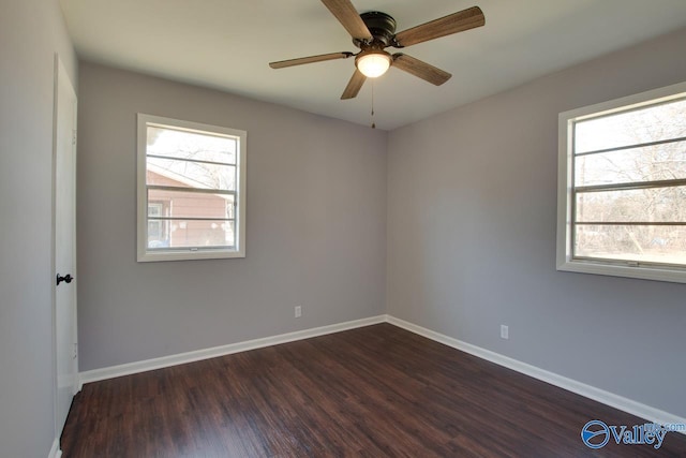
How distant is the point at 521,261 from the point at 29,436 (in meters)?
3.54

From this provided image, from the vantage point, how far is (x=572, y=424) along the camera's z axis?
2.26 m

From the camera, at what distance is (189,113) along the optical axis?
3176mm

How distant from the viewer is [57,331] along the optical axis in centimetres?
197

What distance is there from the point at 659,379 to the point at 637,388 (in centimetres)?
16

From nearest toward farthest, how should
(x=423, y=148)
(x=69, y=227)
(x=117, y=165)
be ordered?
(x=69, y=227) < (x=117, y=165) < (x=423, y=148)

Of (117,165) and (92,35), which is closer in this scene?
(92,35)

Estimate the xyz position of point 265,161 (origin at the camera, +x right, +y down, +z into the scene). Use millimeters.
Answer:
(-859, -746, 3623)

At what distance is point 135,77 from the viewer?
2.92 meters

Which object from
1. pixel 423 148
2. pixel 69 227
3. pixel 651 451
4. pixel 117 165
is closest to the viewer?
pixel 651 451

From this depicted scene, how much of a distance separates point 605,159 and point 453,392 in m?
2.24

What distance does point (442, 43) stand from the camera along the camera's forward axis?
238 cm

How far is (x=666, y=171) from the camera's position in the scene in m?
2.34

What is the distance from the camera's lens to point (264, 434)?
2119 millimetres

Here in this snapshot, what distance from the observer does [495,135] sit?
10.9ft

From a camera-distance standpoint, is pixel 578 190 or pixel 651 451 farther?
pixel 578 190

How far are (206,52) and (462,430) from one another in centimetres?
331

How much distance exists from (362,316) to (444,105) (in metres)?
2.79

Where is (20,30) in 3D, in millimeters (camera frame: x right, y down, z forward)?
(-1342, -826, 1366)

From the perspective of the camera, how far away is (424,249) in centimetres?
406

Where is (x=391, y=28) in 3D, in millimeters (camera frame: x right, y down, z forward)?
(311, -1278, 2090)

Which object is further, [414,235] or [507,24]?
[414,235]

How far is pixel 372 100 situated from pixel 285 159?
1.16 meters
